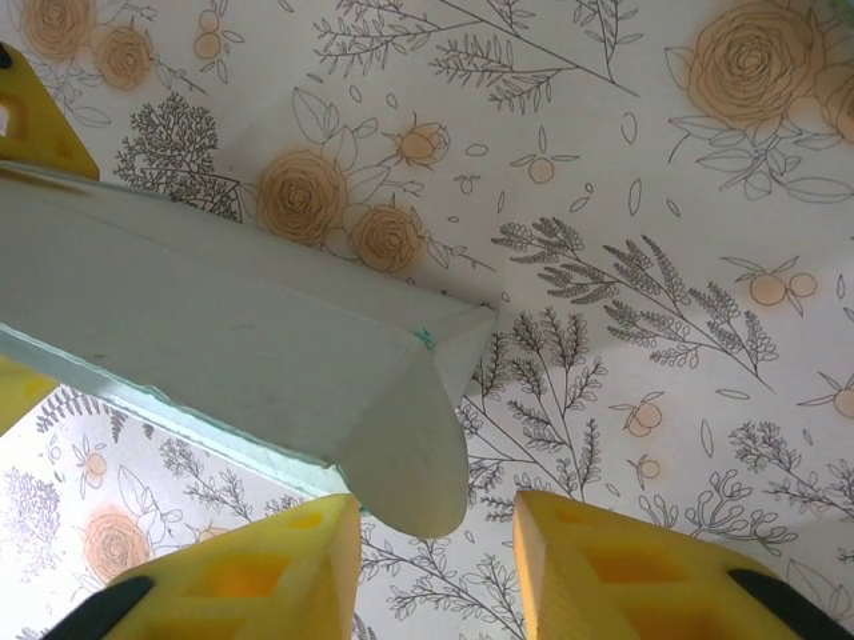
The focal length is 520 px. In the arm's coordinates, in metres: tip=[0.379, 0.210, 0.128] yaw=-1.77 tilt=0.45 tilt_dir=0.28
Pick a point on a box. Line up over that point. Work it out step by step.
Box: at (199, 320)
Going straight down, the gripper lands at: (496, 398)
Offset right in the image ≈ -0.049 m
Offset up in the image ≈ 0.035 m
Image right, in the arm's axes = (cos(yaw), sin(yaw)) = (cos(-1.77), sin(-1.77)) = (-0.198, -0.980)
Image up, in the arm's axes = (-sin(yaw), cos(yaw)) = (0.980, -0.198)
Move = offset right × image right + offset up × image up = -0.049 × (-0.198, -0.980) + 0.035 × (0.980, -0.198) = (0.044, 0.041) m
Goal = tip + move = (0.379, 0.210) + (0.044, 0.041) = (0.423, 0.251) m
Length of the move = √(0.044² + 0.041²) = 0.060 m
Lined up already (within 0.02 m)? 0.060 ≥ 0.02, so no
